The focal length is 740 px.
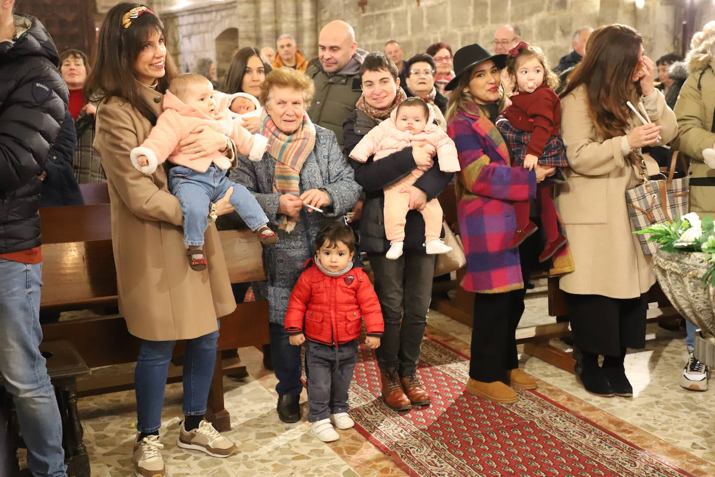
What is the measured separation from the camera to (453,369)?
4129 mm

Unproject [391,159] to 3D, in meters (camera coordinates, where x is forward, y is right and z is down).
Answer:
(3.34, 0.15, -0.36)

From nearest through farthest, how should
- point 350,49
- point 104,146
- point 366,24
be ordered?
point 104,146, point 350,49, point 366,24

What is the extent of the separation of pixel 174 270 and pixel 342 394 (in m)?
1.06

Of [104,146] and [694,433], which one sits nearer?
[104,146]

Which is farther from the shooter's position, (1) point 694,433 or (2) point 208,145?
(1) point 694,433

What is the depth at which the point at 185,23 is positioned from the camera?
45.6 ft

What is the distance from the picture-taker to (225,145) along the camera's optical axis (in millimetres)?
2840

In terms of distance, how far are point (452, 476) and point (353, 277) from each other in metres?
0.94

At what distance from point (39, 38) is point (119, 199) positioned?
674mm

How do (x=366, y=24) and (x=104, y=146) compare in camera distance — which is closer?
(x=104, y=146)

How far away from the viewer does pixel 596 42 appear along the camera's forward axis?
11.5 feet

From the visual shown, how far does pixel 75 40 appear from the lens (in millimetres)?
12172

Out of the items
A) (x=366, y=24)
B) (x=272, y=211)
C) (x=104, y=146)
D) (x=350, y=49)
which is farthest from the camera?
(x=366, y=24)

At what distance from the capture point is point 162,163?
2789mm

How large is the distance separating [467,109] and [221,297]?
1456 millimetres

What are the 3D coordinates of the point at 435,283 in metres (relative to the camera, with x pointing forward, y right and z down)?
(5.48, 0.58, 0.33)

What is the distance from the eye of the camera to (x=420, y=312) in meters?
3.58

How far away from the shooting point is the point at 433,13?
9.53 m

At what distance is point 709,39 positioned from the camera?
13.3 ft

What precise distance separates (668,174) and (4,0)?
2949 millimetres

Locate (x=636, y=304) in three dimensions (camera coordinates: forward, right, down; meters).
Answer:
(3.75, 1.42, 0.33)

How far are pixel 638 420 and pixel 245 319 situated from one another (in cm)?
190
